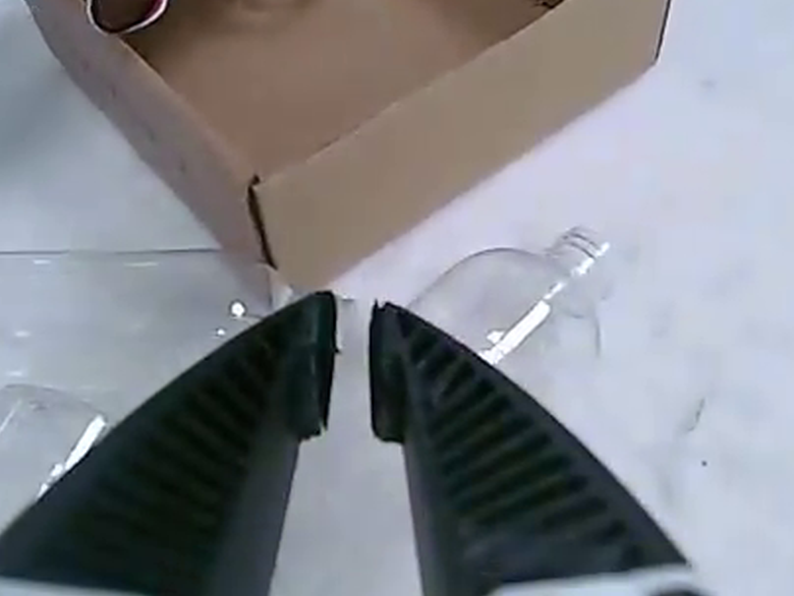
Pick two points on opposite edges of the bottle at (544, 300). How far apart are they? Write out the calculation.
Actual size ≈ 4.1 cm
Endpoints: (477, 254), (598, 338)
Size in pixels = √((598 - 477)² + (338 - 254)²) = 147 px
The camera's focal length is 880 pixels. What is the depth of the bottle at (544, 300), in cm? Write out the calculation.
Depth = focal length × actual size / size in pixels = 880 × 4.1 / 147 = 24.5 cm
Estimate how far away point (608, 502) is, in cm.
9.5
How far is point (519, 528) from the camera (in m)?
0.091
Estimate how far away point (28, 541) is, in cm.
8.6
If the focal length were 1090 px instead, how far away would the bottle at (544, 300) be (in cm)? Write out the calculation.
Depth = focal length × actual size / size in pixels = 1090 × 4.1 / 147 = 30.4 cm
